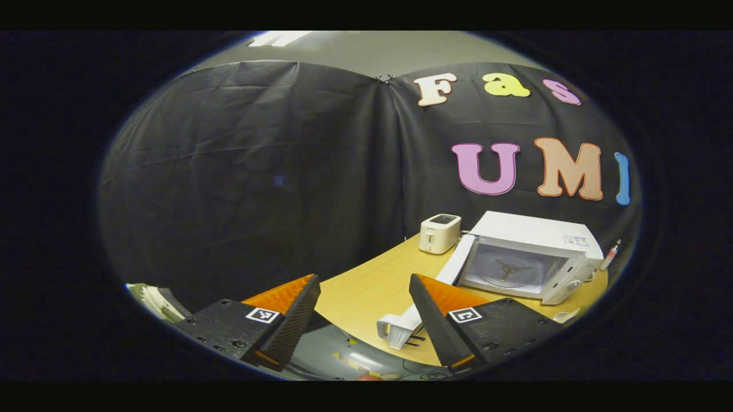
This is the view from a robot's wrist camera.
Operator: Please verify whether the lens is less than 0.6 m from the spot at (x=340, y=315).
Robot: yes
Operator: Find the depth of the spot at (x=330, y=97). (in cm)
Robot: roughly 73.0 cm
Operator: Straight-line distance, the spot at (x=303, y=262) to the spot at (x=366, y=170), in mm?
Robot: roughly 587 mm
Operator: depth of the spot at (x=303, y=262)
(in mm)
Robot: roughly 753 mm
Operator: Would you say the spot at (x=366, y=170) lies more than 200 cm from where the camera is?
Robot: no
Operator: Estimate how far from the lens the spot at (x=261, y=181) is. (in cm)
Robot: roughly 61.5 cm
